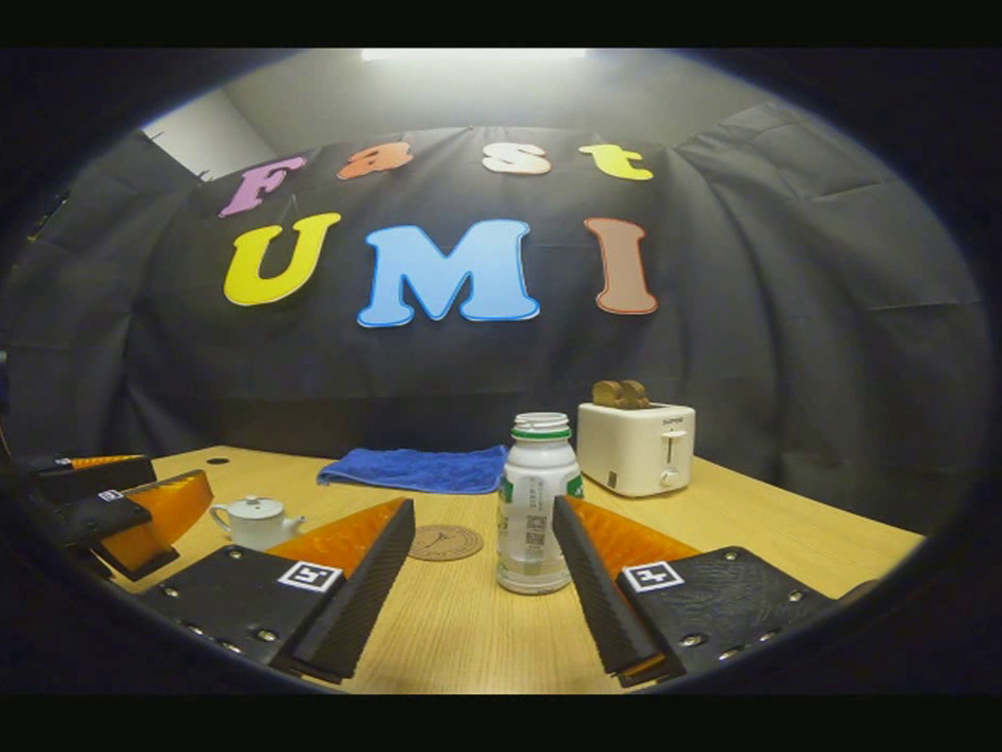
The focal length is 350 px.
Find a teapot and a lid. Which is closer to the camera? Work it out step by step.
Teapot: pixel (260, 526), depth ~ 26.4 cm
Lid: pixel (542, 426), depth ~ 22.0 cm
Comparison: 22.0 < 26.4
Closer to the camera: lid
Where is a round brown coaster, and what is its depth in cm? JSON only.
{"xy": [443, 542], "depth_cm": 35.9}
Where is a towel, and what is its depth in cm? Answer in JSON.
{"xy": [415, 470], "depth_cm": 58.8}
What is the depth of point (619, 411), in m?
0.472
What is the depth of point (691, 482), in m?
0.490
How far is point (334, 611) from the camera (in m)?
0.063
